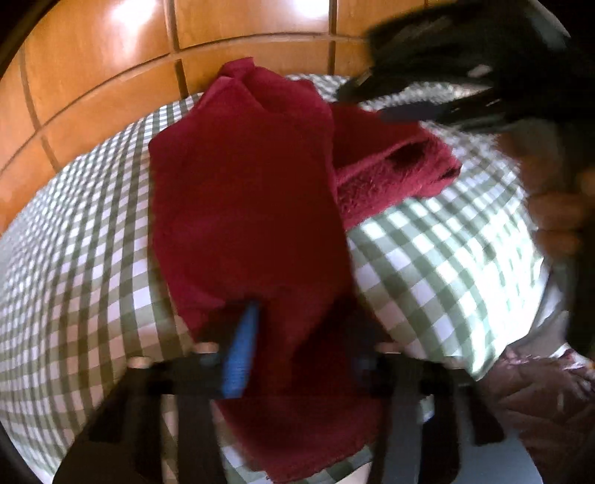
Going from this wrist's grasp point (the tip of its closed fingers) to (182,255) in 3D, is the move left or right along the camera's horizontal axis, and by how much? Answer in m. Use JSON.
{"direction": "left", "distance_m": 0.067}

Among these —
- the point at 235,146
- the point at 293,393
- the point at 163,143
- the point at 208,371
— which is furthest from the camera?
the point at 163,143

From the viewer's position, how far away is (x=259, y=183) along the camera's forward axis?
0.14m

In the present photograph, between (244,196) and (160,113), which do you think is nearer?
(244,196)

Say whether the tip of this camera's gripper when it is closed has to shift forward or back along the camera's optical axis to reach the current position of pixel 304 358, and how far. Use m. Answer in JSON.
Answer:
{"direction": "back", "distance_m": 0.038}

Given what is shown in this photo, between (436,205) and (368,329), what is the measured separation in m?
0.15

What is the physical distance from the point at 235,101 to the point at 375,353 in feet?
0.89

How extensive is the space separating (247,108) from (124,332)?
0.22 meters

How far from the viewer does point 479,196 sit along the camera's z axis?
18.5 centimetres

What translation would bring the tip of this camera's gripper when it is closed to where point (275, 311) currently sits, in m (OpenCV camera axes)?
(-0.010, -0.007, -0.028)

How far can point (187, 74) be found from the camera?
0.37 metres

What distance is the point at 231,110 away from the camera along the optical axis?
0.20m

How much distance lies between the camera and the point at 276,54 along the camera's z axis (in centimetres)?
42.8

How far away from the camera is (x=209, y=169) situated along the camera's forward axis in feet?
0.51

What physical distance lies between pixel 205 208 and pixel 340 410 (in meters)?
0.13

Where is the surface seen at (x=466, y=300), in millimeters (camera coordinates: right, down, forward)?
(112, 33, 119)

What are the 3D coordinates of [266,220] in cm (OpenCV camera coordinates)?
(-1.7, -1.6, 12.4)

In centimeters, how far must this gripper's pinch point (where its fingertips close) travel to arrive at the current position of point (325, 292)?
3.3

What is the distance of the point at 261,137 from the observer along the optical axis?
0.16 metres

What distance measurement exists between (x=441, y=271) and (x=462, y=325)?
0.04 m

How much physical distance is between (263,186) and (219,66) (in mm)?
502

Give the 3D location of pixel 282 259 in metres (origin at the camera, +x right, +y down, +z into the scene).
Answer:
(-0.007, 0.004, 0.113)

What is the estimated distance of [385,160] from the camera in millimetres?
167

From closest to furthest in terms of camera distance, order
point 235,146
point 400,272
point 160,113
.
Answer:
1. point 400,272
2. point 235,146
3. point 160,113

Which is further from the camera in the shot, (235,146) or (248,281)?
(235,146)

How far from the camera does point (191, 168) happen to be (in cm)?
16.4
